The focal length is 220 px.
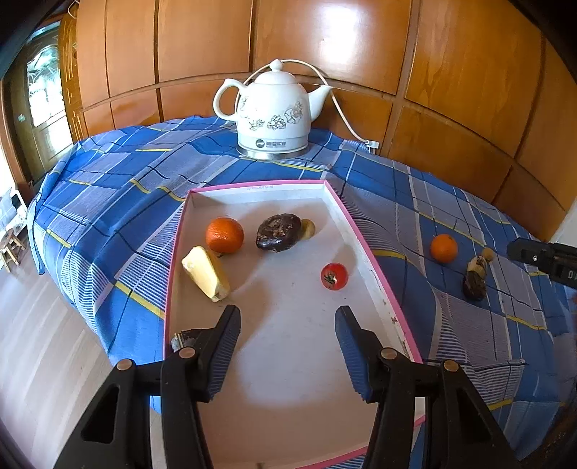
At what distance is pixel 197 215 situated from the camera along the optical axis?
26.8cm

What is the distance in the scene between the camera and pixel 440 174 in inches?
18.44

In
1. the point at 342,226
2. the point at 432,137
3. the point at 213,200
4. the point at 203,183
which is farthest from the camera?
the point at 432,137

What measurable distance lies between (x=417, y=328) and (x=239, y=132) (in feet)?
1.423

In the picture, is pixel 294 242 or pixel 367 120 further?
pixel 367 120

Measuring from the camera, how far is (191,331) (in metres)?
0.138

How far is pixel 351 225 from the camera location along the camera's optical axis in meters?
0.237

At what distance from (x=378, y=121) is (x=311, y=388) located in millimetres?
564

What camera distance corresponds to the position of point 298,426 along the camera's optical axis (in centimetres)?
12.6

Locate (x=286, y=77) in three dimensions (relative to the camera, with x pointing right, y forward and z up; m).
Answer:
(0.000, 0.317, 0.323)

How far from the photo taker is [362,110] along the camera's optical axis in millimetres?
443

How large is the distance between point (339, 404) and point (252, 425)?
2.66 inches

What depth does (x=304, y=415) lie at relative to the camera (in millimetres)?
132

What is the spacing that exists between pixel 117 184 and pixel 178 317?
0.361 m

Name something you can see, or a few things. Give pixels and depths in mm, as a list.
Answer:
- white electric kettle (272, 112): 333 mm
- small red tomato (334, 276): 194 mm
- yellow wedge (206, 273): 176 mm
- pink-rimmed white tray (365, 250): 214 mm
- dark fruit (278, 232): 218 mm
- dark scrap (182, 339): 132 mm

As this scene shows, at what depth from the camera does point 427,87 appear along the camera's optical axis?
0.329 m

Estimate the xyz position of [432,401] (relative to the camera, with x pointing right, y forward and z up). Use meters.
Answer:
(0.055, 0.055, -0.056)

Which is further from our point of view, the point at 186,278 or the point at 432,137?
the point at 432,137
